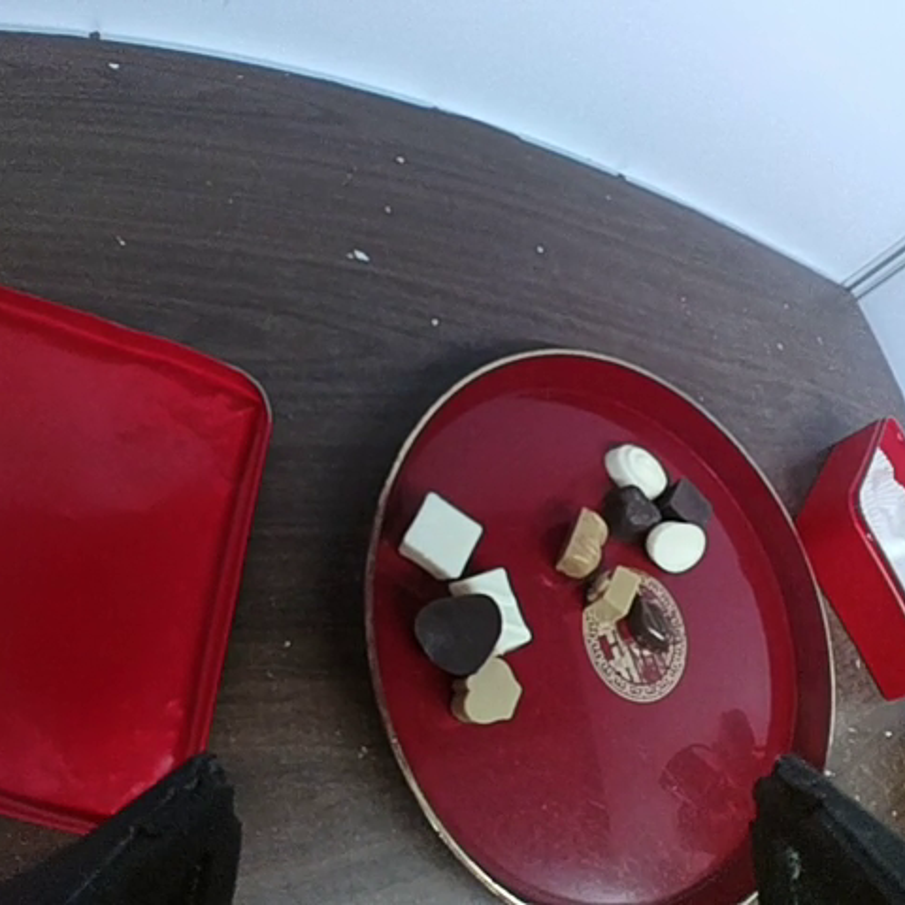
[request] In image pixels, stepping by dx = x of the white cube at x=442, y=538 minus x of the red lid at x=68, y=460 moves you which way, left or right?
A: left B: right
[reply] B
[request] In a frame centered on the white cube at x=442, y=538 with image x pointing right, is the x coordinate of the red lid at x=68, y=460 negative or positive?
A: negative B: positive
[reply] A
